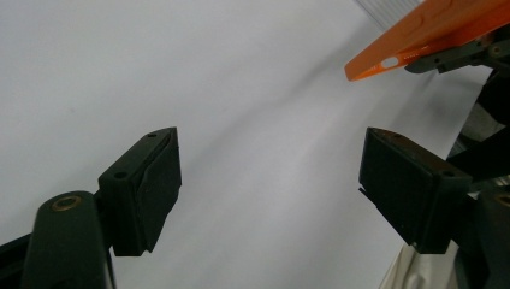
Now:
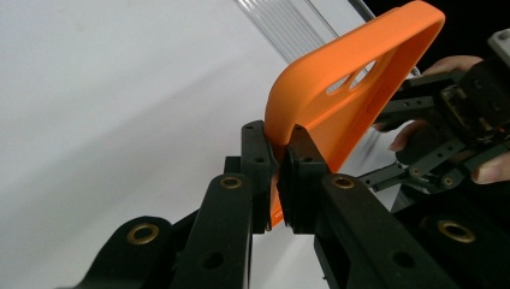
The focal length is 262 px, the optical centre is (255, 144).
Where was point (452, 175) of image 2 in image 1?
moved
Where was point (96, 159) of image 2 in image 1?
[167, 77]
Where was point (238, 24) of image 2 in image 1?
out of view
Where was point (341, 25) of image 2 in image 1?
out of view
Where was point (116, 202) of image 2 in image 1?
[188, 115]
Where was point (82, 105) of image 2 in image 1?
[150, 30]
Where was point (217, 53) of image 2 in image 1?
out of view
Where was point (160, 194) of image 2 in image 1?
[226, 109]
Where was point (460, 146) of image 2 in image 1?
out of view
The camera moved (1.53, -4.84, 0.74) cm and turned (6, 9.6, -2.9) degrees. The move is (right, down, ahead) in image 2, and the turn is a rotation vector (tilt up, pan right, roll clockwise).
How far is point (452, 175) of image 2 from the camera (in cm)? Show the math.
Match in image 1: it moved, so can't triangulate
Depth ~ 18.9 cm
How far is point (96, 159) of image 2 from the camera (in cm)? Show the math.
Match in image 1: (167, 77)
Lens distortion: small
With the camera's turn undone = (167, 77) rotated by (-6, -9.6, 2.9) degrees = (121, 96)
Shift in y = 96 - 159 = -63 px
Pixels from centre = 96 - 144 = -48 px
Depth = (focal length * move down - pixels from centre * move ahead) / shift = (262 * (-4.84) - (-48) * 0.74) / (-63) = (-1268.08 - (-35.52)) / (-63) = -1232.56 / (-63) = 19.6 cm
